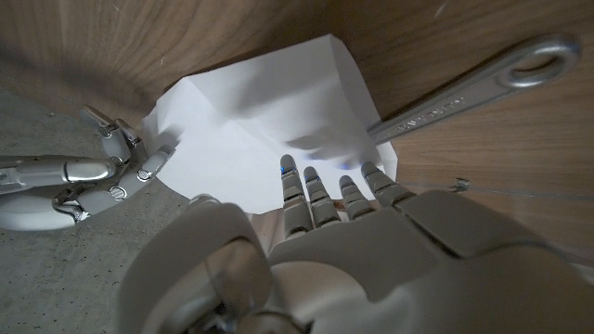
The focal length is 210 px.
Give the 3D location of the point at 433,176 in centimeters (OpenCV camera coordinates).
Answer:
(16.8, 0.5, 24.6)

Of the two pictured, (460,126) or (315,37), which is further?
(460,126)

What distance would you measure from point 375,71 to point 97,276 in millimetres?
867

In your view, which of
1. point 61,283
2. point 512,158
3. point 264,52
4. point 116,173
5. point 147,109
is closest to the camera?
point 264,52

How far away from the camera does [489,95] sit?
10.7cm

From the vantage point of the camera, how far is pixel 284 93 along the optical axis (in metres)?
0.145

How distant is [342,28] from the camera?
0.102 m

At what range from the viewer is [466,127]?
146 mm

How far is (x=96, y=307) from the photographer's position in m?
0.616

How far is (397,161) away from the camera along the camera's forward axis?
23.4 cm

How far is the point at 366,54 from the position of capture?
0.112 meters

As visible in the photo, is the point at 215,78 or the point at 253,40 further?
the point at 215,78

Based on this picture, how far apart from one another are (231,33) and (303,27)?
0.047 metres

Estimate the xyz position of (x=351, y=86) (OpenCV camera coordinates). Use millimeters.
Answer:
(38, -50, 133)

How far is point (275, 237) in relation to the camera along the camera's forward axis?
0.825 m

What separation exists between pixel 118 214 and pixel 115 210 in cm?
1.6

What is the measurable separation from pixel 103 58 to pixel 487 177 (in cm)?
39.5

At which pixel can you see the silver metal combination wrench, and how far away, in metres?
[464, 90], 0.110 metres
